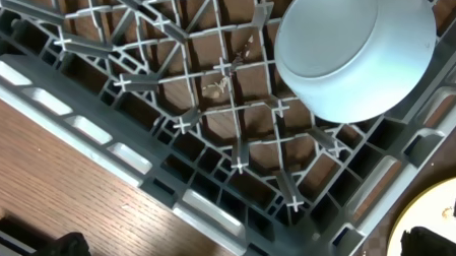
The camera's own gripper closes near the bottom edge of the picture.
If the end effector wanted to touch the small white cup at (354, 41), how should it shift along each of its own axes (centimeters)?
right by 7.5; up by 3.1; forward by 15.0
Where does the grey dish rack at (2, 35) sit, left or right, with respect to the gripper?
left
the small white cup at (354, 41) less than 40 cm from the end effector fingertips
Yes.
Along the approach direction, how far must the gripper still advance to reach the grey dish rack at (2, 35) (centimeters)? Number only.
25.0
